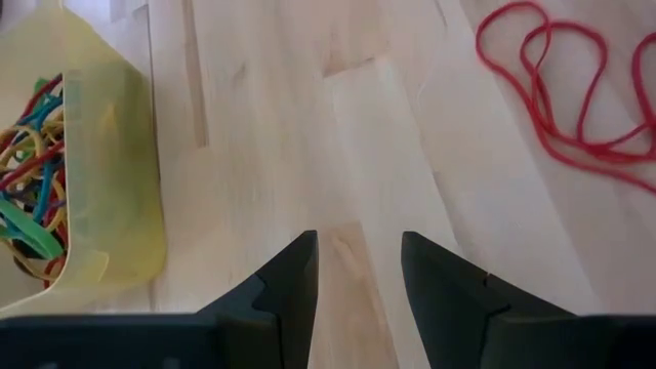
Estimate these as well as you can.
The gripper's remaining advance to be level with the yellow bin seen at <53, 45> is 6.1 inches.
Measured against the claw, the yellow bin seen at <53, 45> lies left.
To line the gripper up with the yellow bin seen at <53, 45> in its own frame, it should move 8.1 inches to the left and 2.8 inches up.
